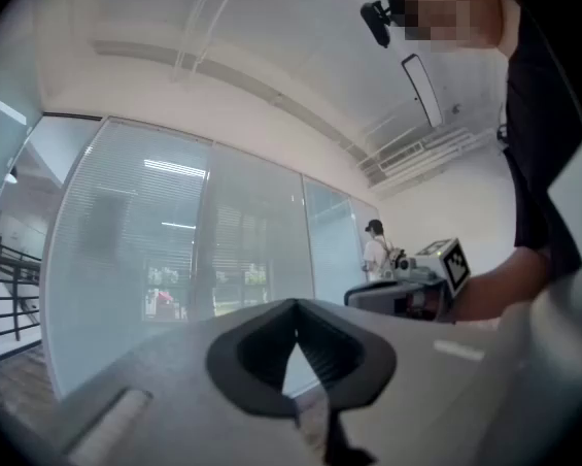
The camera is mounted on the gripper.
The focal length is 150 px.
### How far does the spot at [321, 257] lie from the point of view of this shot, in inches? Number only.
59.5

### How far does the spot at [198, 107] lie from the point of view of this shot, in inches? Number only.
42.1

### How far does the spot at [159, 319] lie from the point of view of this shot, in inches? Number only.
26.5

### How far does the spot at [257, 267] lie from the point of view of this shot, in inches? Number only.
44.1

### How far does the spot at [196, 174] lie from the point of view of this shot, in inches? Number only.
39.1

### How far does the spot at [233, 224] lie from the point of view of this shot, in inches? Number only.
43.0

